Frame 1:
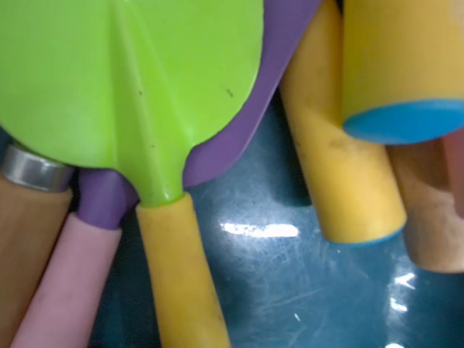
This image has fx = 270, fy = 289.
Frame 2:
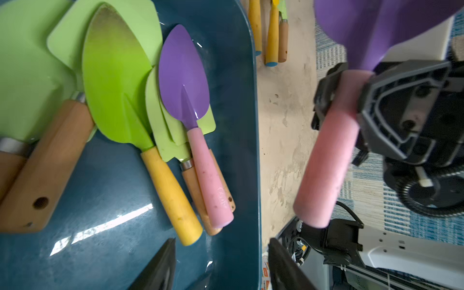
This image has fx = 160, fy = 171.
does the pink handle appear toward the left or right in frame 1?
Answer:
left
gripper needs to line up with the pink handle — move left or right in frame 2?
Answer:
right
